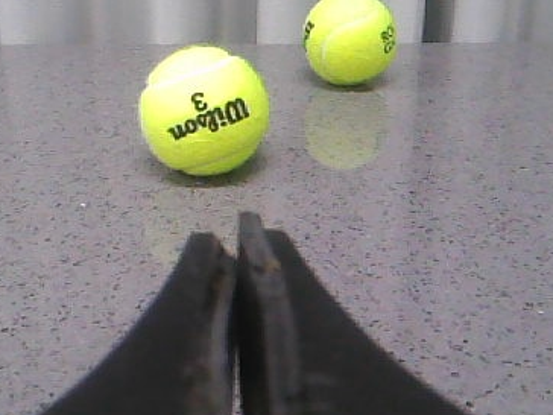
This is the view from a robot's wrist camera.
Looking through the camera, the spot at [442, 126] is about 18.6 inches away.
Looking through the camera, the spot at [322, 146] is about 17.4 inches away.
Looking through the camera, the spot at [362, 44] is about 20.2 inches away.
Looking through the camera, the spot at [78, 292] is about 11.8 inches away.
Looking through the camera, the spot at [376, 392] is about 3.0 inches away.
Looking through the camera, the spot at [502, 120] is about 19.1 inches away.
